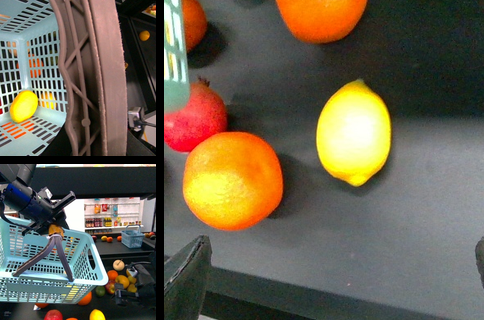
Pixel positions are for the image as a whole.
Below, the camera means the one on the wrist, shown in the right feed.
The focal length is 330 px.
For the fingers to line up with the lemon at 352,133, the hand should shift 0.9 inches right.
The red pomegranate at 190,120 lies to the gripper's left.
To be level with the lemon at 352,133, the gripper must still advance 6.9 inches.
